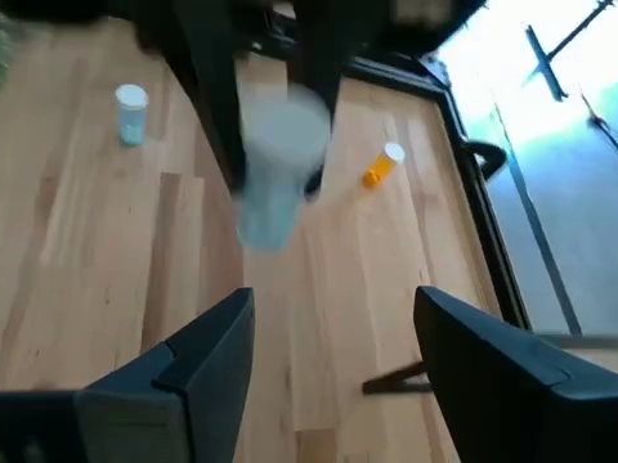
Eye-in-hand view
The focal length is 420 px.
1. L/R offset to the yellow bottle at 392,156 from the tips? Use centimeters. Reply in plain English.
Compared with the fingertips, the yellow bottle at 392,156 sits off to the side by 9.2 cm right.
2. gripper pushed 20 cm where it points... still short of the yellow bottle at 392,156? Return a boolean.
true
